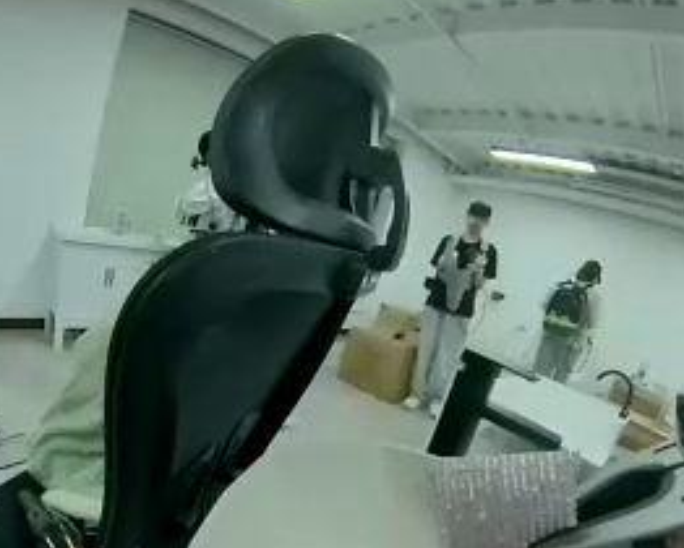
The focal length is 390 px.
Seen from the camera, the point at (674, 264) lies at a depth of 383.0 centimetres.
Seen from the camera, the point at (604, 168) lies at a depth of 391.7 centimetres.
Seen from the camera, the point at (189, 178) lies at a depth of 333.5 centimetres.
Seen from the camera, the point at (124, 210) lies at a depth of 294.8 centimetres.
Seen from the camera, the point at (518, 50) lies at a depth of 289.1 centimetres.
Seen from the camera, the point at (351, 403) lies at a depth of 270.1 centimetres.
